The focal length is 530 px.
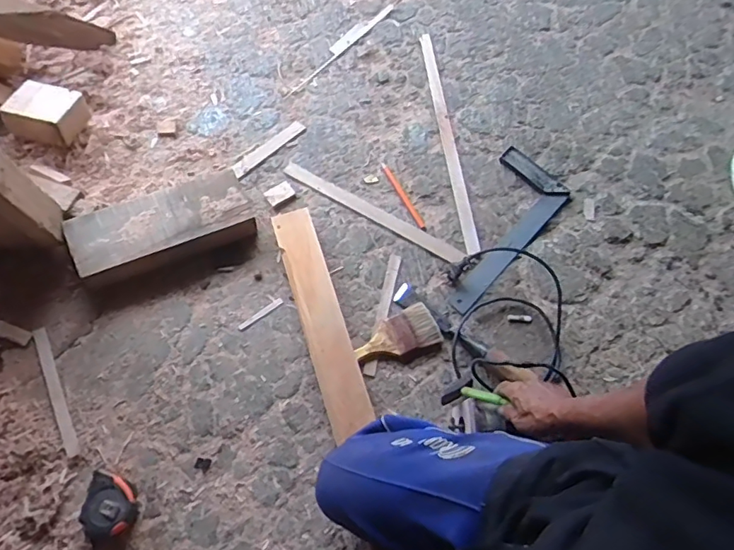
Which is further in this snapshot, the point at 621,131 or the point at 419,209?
the point at 621,131

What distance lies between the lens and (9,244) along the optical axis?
0.87 metres

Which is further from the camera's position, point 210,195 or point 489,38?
point 489,38

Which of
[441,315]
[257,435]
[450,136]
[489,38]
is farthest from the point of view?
[489,38]

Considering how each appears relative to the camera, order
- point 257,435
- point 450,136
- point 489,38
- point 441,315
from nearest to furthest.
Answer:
1. point 257,435
2. point 441,315
3. point 450,136
4. point 489,38

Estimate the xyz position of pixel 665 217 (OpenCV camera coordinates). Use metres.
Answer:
(0.603, -0.117, 1.063)

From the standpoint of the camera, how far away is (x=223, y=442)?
2.808 feet

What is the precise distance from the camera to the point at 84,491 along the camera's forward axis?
80.0 centimetres

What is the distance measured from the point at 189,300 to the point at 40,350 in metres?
0.25

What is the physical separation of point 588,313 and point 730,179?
0.46m

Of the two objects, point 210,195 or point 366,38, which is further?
point 366,38

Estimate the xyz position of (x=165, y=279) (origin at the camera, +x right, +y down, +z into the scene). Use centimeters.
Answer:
(-35.9, 0.8, 93.4)

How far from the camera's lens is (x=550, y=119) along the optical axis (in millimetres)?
1119

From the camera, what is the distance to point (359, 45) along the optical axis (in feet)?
3.89

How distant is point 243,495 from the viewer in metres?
0.82

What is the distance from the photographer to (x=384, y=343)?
0.91 m

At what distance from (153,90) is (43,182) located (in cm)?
30.0

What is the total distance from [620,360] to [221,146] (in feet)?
2.83

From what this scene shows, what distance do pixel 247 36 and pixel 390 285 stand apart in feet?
2.21

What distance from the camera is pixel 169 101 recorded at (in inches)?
43.06

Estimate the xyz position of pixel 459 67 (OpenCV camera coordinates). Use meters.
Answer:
(0.206, -0.462, 1.170)

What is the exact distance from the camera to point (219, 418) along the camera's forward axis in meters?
0.87

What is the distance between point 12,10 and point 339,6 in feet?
2.17
